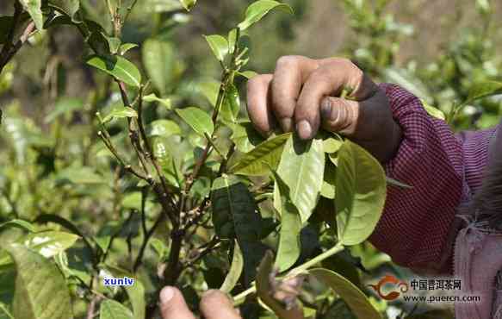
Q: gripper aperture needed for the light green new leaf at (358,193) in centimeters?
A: 3.1
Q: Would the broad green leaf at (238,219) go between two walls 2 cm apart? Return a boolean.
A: False
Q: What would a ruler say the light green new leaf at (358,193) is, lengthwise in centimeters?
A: 6.4
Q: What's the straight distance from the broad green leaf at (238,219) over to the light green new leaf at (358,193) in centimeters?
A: 10.8
